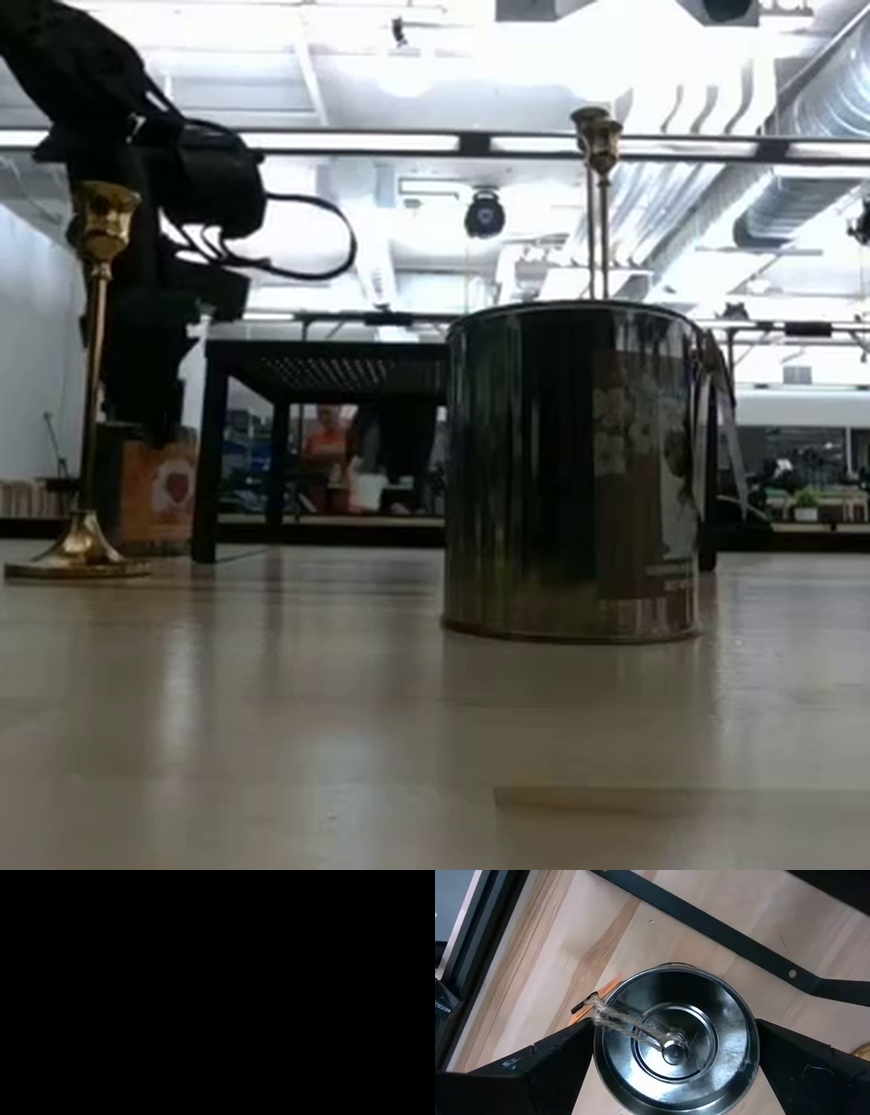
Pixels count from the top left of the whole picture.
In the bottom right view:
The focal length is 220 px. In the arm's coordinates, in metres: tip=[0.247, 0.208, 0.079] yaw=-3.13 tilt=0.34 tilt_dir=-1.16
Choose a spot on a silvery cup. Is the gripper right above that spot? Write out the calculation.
Silvery cup: pixel (674, 1048)
Where the gripper would land: (674, 1033)
Error right in the image ≈ 0.001 m
Error up in the image ≈ -0.003 m
Image right, in the arm's axes = (cos(yaw), sin(yaw)) = (cos(-3.13), sin(-3.13)) = (-1.000, -0.012)
Image up, in the arm's axes = (-sin(yaw), cos(yaw)) = (0.012, -1.000)
Move = error right * image right + error up * image up = 0.001 * (-1.000, -0.012) + (-0.003) * (0.012, -1.000) = (-0.001, 0.003) m
Target = tip + move = (0.247, 0.208) + (-0.001, 0.003) = (0.246, 0.211) m
Distance to move = sqrt((-0.001)^2 + 0.003^2) = 0.003 m
Lined up (within 0.02 m)? 0.003 < 0.02, so yes
